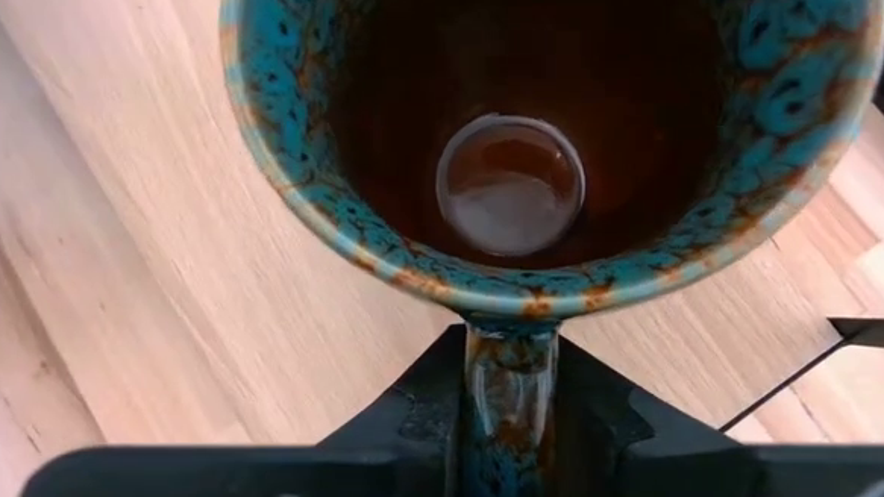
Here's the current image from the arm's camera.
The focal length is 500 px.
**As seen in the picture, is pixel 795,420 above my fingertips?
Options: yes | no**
no

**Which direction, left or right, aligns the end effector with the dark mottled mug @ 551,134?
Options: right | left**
right

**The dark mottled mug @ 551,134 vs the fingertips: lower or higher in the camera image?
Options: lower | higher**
higher

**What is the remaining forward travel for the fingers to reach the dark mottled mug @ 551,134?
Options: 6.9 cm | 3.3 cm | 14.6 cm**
6.9 cm

